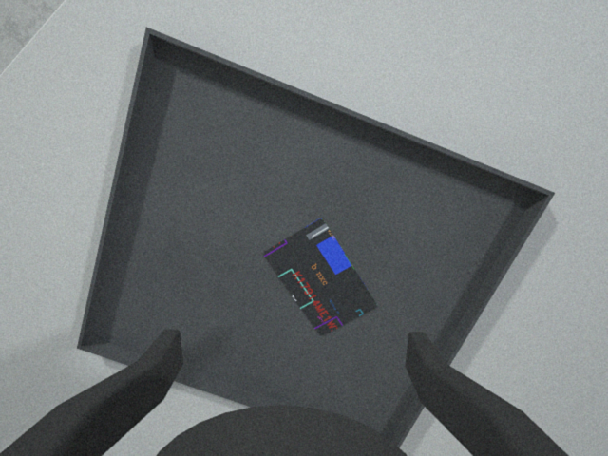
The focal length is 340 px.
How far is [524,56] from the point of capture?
0.222 meters

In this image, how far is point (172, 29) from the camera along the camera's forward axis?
0.226 m

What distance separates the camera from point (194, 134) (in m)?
0.241

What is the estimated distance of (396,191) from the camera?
247mm

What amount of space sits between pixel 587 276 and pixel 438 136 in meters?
0.161

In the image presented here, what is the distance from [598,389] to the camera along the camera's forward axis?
0.291m

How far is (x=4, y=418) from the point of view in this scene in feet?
1.073

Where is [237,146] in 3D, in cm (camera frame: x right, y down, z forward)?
(-4.7, -5.7, 24.3)

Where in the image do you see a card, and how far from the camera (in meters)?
(320,277), 0.268 meters

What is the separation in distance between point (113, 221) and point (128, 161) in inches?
1.85

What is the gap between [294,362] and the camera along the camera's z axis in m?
0.292

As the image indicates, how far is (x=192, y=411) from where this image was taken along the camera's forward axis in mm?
316

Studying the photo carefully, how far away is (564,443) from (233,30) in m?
0.435

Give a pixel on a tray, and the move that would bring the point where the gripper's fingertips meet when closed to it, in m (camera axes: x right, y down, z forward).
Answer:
(257,187), offset (-0.029, -0.086, 0.089)

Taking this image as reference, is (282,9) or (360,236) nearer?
(282,9)

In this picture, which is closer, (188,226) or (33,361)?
(188,226)

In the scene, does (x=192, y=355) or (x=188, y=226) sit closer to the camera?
(x=188, y=226)

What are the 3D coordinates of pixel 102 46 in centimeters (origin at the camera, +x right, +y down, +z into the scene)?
(-13.5, -12.2, 23.0)

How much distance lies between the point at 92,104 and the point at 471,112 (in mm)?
262
